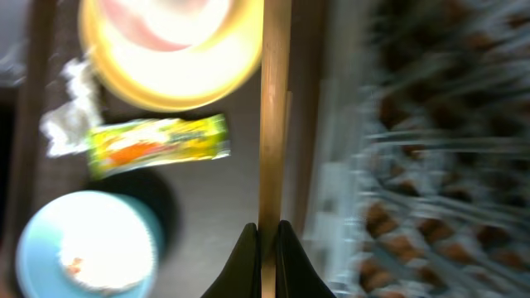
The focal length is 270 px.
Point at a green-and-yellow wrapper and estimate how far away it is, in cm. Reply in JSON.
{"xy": [137, 144], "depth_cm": 26.9}
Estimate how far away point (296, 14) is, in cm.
27.3
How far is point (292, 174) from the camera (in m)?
0.272
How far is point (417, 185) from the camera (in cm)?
25.9
